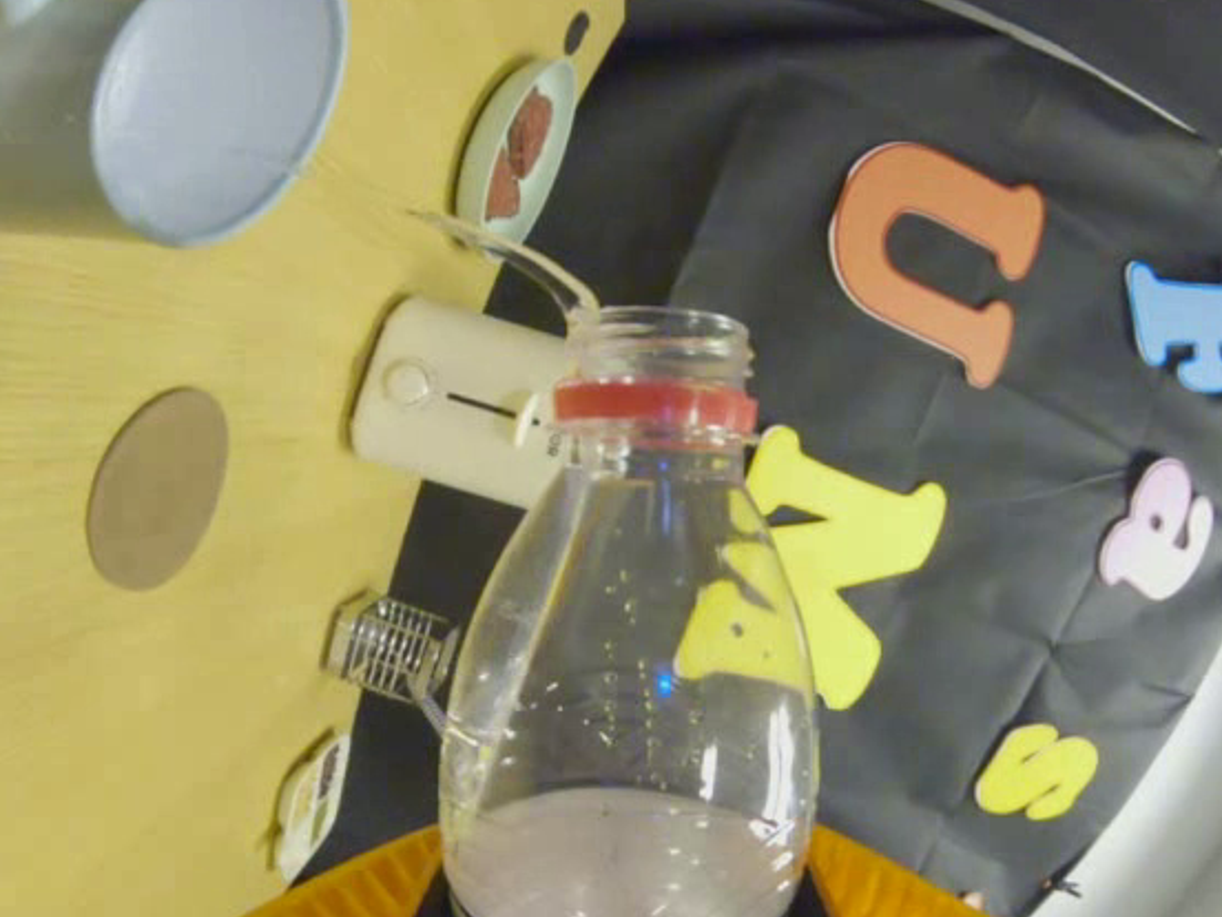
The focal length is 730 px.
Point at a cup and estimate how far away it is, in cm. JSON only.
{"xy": [102, 102], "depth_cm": 9.0}
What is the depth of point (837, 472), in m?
0.863
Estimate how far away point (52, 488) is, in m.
0.224
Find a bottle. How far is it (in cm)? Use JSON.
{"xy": [634, 689], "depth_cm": 9.6}
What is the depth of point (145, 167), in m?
0.114
